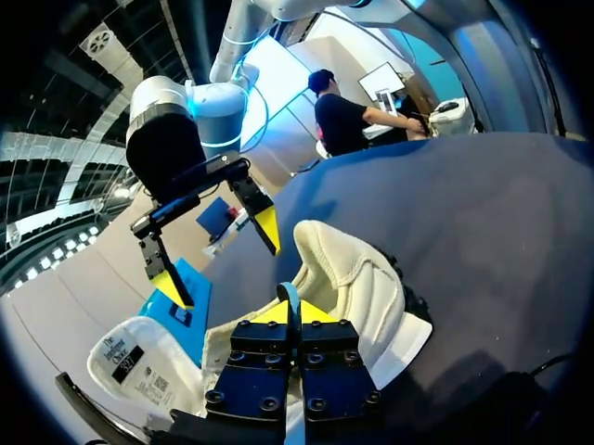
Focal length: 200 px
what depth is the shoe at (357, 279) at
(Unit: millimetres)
97
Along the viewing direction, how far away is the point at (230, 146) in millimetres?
333
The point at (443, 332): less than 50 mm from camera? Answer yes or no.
no
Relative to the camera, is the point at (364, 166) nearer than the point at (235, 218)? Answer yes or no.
yes
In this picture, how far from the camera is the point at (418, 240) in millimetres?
189
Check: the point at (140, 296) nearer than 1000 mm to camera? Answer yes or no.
no
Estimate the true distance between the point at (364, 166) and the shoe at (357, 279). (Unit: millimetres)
419
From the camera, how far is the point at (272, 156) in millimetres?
1955
